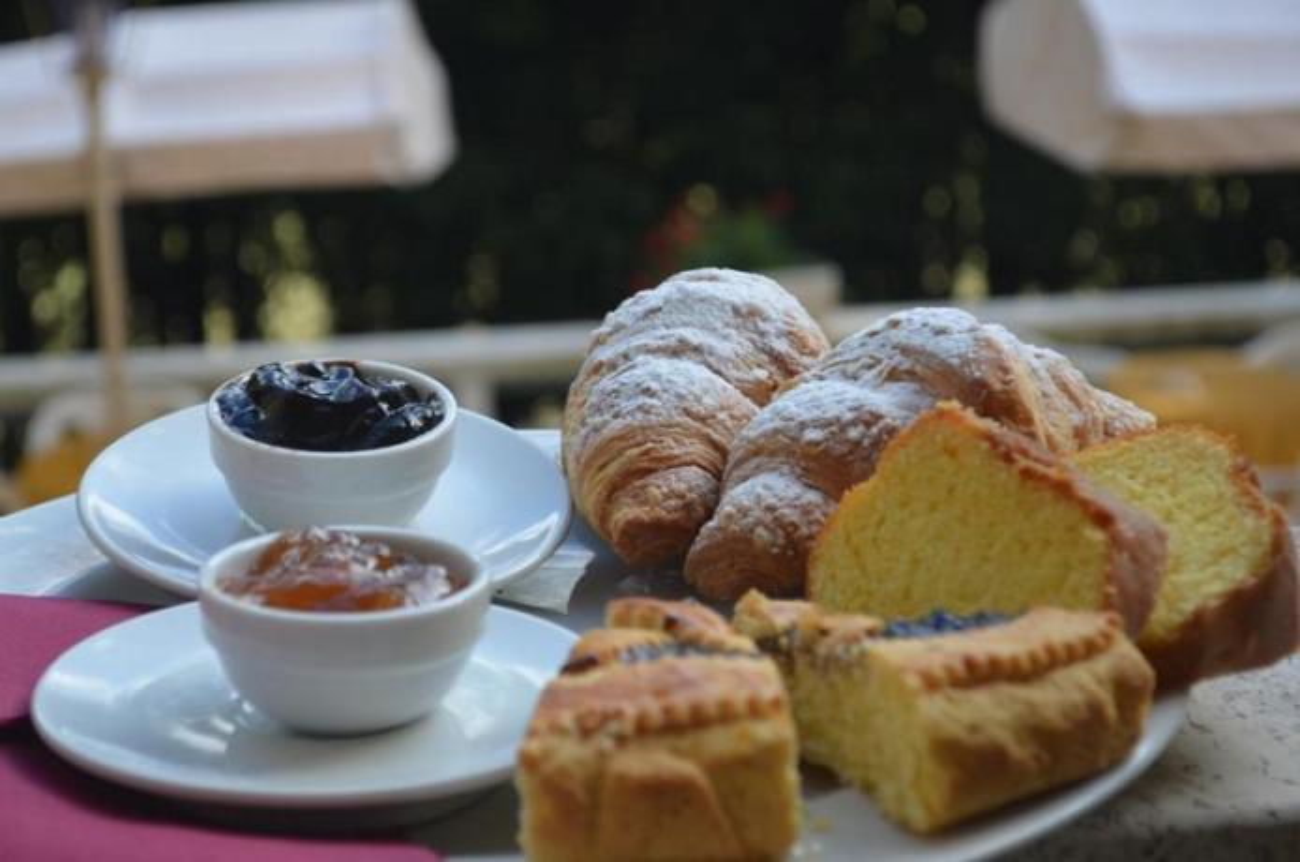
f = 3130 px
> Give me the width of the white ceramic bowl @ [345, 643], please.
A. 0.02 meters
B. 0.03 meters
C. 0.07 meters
C. 0.07 meters
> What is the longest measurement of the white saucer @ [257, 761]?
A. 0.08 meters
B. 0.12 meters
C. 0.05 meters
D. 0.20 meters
B. 0.12 meters
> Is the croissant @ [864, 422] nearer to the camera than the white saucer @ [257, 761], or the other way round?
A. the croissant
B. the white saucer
B. the white saucer
